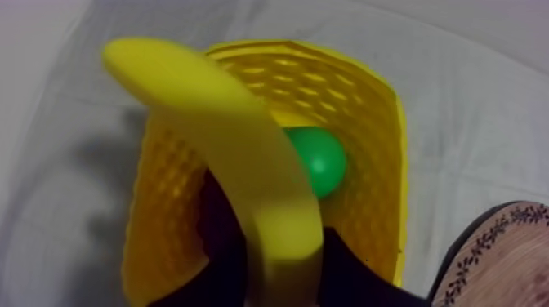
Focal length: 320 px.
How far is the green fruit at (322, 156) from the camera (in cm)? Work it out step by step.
Physical span ≈ 6.1 cm
Edges: (308, 127), (337, 187)
Span in pixels = √((337 − 308)² + (187 − 127)²) = 67 px
Depth = focal length × physical span / span in pixels = 320 × 6.1 / 67 = 29.1 cm
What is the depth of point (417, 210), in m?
0.321
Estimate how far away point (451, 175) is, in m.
0.333
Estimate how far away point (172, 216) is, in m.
0.252
